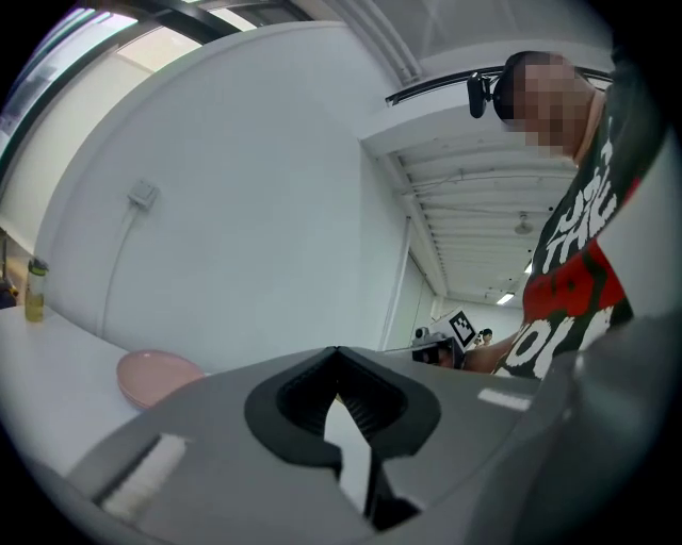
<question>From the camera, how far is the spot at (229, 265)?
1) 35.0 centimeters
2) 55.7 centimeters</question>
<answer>2) 55.7 centimeters</answer>
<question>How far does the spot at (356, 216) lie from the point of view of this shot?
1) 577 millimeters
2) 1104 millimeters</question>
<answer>2) 1104 millimeters</answer>
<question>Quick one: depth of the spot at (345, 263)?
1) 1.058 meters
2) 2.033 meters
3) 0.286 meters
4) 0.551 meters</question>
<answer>1) 1.058 meters</answer>
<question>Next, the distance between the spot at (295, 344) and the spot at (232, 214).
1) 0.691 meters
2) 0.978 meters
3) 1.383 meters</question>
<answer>1) 0.691 meters</answer>
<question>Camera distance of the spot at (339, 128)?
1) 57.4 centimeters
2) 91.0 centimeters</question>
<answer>2) 91.0 centimeters</answer>
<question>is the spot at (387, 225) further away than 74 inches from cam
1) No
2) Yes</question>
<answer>1) No</answer>
